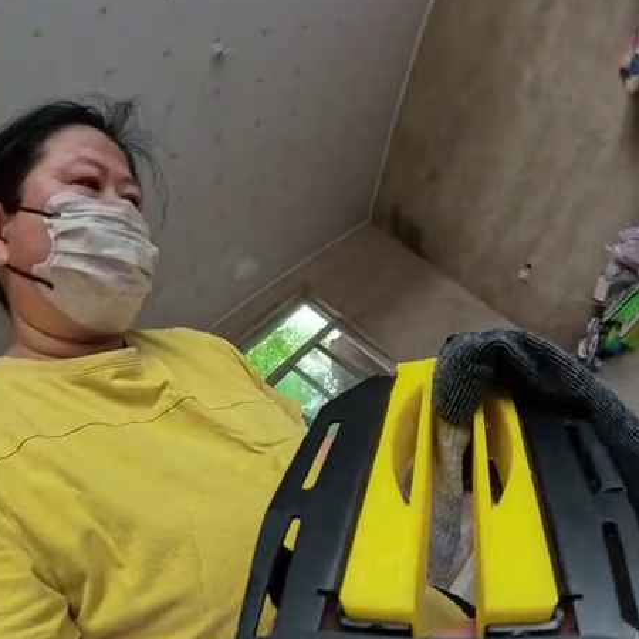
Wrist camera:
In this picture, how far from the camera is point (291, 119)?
About 235.9 centimeters from the camera.
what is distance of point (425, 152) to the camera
Maybe 303.9 centimeters.
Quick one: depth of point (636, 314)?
Its depth is about 205.1 centimeters.
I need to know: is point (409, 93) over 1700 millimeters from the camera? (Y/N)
Y
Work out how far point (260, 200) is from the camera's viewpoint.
Looks like 272.3 centimeters.
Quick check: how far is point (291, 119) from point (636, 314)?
The distance is about 252.9 centimeters.
